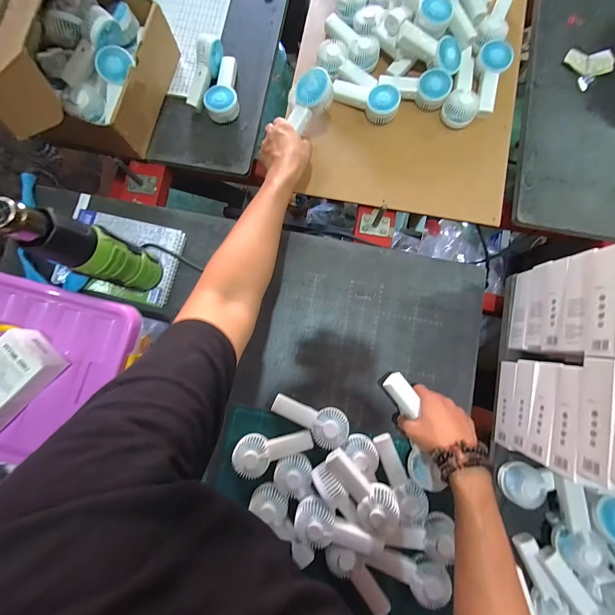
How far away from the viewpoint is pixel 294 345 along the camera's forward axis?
1.791 ft

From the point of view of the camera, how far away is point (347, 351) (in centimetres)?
54.2

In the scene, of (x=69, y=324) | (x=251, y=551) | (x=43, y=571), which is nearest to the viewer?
(x=43, y=571)

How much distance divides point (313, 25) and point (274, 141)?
36.9 centimetres

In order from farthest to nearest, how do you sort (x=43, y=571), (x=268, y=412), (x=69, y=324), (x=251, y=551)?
1. (x=268, y=412)
2. (x=69, y=324)
3. (x=251, y=551)
4. (x=43, y=571)

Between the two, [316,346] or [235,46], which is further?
[235,46]

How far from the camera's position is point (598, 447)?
0.33 metres

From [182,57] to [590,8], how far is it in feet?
3.00

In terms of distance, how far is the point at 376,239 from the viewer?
59.0cm

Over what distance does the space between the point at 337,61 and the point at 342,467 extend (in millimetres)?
759

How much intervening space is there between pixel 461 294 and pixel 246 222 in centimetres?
42.6

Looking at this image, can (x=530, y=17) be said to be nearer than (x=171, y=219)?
No

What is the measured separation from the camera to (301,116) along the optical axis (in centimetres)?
50.6

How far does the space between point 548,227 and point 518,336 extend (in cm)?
24.2

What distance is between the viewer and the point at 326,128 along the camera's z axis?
59.6 cm

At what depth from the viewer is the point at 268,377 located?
541mm

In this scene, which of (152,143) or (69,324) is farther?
(152,143)

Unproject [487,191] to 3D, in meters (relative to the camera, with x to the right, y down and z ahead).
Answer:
(0.366, -0.233, 0.579)

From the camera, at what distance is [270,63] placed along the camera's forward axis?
62.0cm

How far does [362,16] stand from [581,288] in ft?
2.16

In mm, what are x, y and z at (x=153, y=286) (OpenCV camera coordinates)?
(-294, -38, 546)

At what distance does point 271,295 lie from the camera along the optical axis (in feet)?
1.82

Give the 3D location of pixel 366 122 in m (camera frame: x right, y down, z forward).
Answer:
(0.125, -0.392, 0.605)
